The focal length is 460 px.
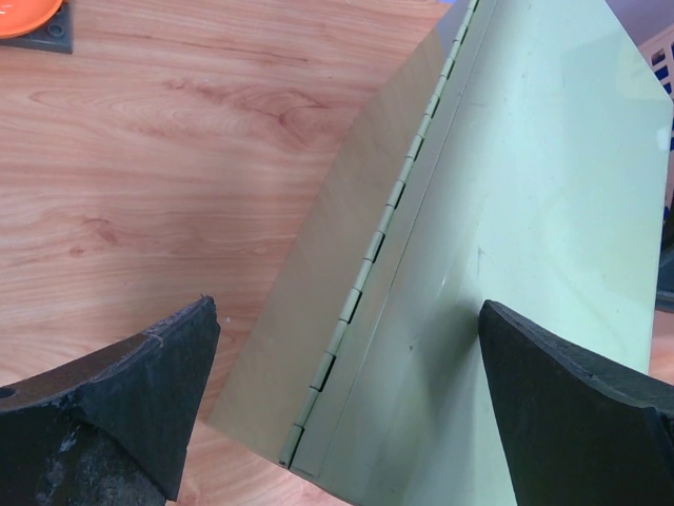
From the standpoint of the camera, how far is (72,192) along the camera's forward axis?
0.295 metres

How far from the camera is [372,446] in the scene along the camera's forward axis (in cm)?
12.9

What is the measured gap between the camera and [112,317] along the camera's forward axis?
11.26 inches

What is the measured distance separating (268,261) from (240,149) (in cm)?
8.9

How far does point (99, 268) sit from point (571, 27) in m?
0.296

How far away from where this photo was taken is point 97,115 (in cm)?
31.3

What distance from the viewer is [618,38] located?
235 millimetres

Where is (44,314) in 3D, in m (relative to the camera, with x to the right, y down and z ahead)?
(-0.173, 0.037, 0.272)

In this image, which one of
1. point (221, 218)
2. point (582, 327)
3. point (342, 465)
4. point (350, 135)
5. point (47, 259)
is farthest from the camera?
point (350, 135)

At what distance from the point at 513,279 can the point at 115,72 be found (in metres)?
0.306

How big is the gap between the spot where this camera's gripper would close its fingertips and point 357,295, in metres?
0.010

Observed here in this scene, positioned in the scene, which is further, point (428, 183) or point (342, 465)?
point (428, 183)

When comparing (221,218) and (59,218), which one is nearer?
(59,218)

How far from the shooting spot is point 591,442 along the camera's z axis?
79mm

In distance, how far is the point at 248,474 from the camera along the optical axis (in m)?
0.293

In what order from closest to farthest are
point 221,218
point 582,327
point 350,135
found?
point 582,327 < point 221,218 < point 350,135

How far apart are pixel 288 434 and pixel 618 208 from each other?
0.180m

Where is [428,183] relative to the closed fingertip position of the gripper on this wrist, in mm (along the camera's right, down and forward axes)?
(30, -44, 15)

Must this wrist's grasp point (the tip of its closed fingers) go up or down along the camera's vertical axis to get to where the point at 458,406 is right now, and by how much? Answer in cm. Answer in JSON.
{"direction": "down", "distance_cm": 3.0}

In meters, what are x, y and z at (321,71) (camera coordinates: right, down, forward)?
(-0.013, -0.158, 0.397)

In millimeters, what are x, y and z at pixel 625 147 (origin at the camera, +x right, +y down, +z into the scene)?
(143, -53, 220)

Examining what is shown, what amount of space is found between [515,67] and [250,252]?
0.214 meters

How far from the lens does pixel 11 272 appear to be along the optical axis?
0.889 ft

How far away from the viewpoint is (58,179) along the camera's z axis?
293mm

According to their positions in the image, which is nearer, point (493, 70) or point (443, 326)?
point (443, 326)

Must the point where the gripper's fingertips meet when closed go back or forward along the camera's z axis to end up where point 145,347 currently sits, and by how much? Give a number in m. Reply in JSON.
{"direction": "back", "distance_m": 0.048}

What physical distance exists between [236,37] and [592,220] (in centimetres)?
30.7
